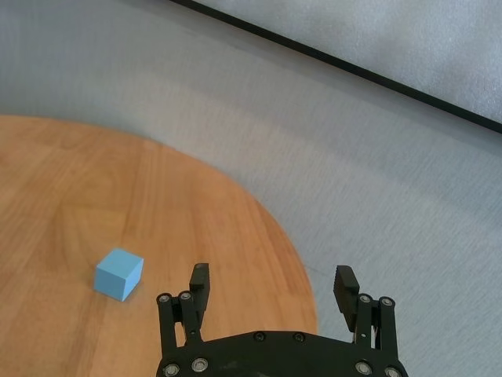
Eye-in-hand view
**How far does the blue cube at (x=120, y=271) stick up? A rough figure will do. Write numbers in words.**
three centimetres

